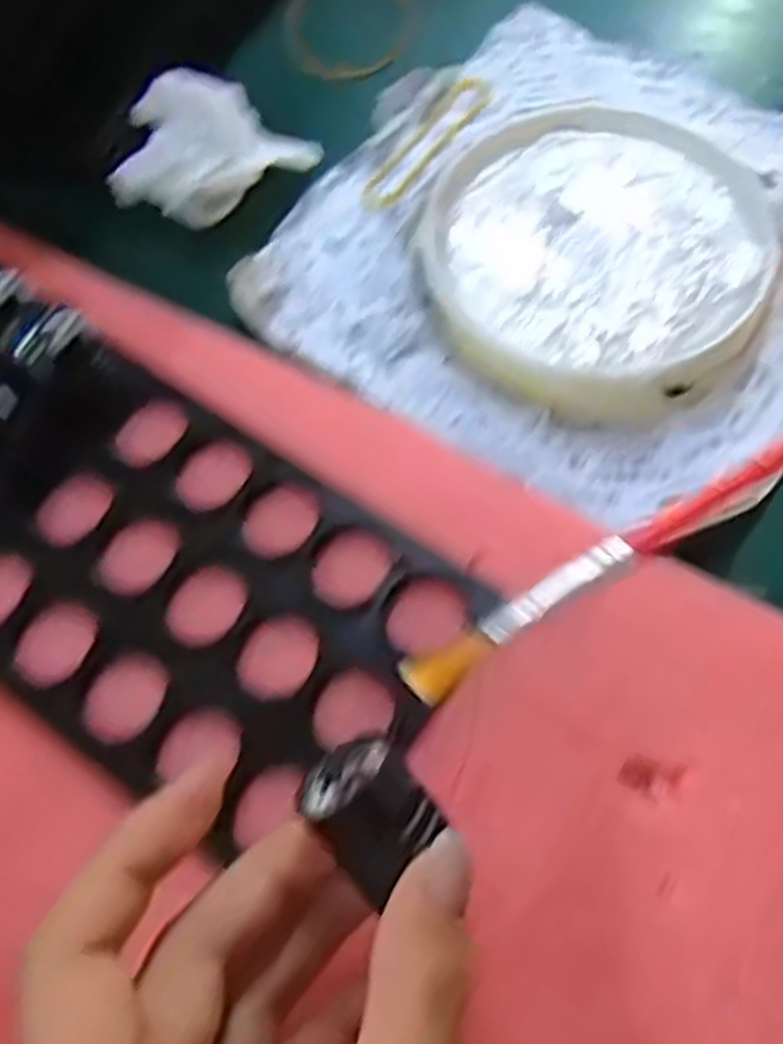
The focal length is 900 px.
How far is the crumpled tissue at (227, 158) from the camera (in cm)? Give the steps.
Edge pixels: (132, 107), (318, 164)
Actual size ≈ 7.0 cm
Size in pixels = √((318 − 132)² + (164 − 107)²) = 195 px
Depth = focal length × actual size / size in pixels = 900 × 7.0 / 195 = 32.3 cm
